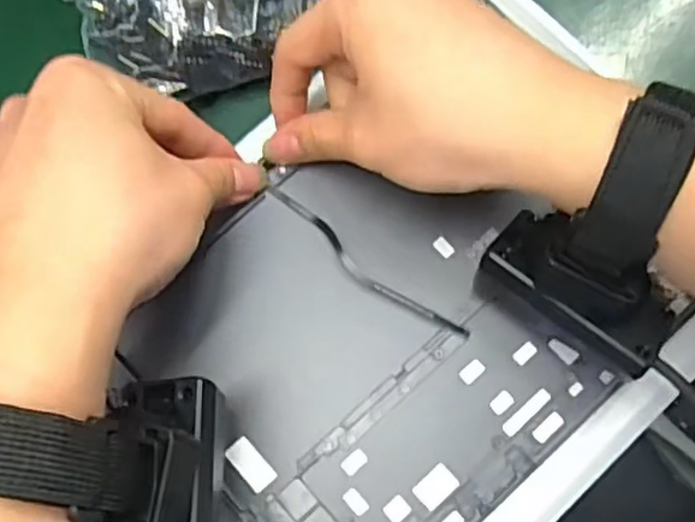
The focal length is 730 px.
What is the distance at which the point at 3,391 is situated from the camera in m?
0.182

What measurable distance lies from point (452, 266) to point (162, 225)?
0.125 m

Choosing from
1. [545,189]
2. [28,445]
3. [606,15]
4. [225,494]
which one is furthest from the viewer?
[606,15]

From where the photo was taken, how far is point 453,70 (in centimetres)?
23.3

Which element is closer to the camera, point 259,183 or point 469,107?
point 469,107

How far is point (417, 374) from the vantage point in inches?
11.45

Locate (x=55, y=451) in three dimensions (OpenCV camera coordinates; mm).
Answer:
(-72, 47, 182)

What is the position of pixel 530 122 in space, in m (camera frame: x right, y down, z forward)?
(0.058, -0.044, 0.227)

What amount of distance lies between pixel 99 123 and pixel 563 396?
0.199 m

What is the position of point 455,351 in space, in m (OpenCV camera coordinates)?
(0.044, 0.037, 0.292)

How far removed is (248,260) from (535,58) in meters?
0.142

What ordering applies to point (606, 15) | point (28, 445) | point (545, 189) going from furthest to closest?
1. point (606, 15)
2. point (545, 189)
3. point (28, 445)

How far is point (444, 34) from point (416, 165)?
0.144ft

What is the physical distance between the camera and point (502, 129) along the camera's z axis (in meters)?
0.231

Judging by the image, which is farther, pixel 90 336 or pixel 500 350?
pixel 500 350

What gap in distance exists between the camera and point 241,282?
0.306 m

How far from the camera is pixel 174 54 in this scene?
0.299 metres

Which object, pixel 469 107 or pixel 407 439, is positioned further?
pixel 407 439

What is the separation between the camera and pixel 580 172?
0.222 metres

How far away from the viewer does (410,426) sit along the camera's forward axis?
0.941 ft

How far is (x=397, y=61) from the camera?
24.0 cm

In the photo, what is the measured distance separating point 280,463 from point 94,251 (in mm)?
123
